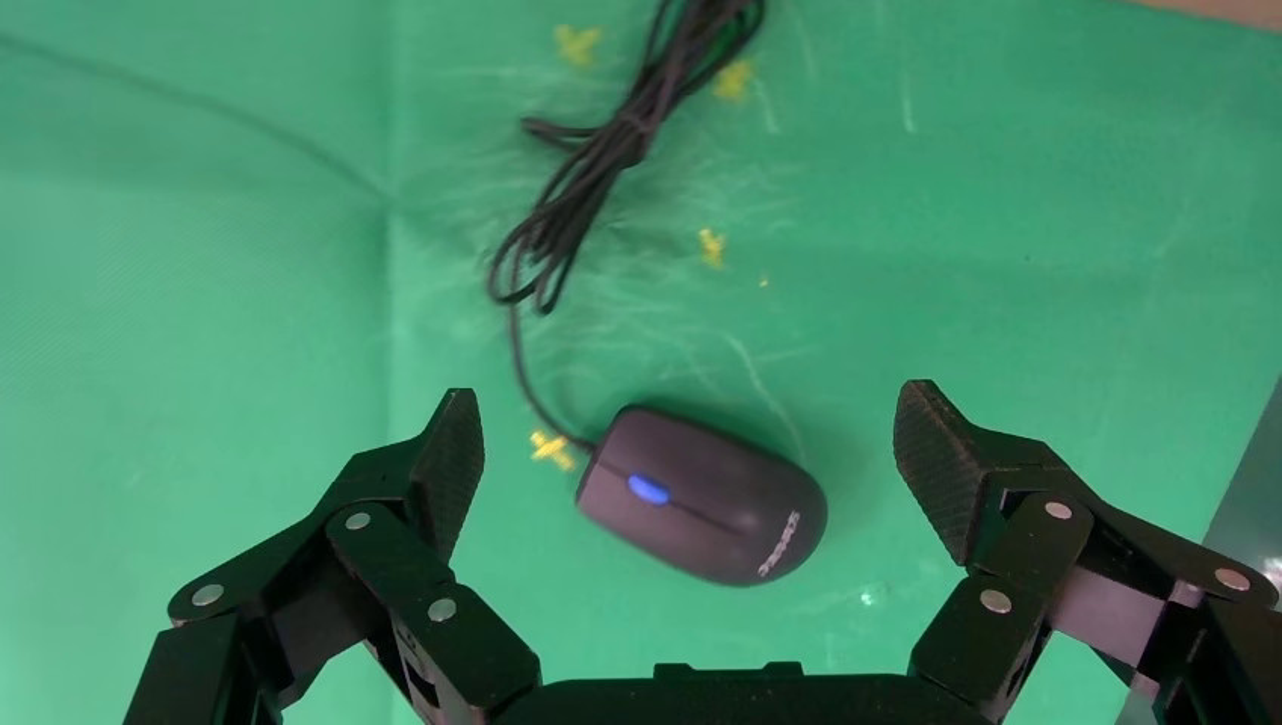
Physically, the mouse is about 103 millimeters in length.
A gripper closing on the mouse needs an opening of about 61 millimeters.
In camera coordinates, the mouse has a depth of 265 millimeters.
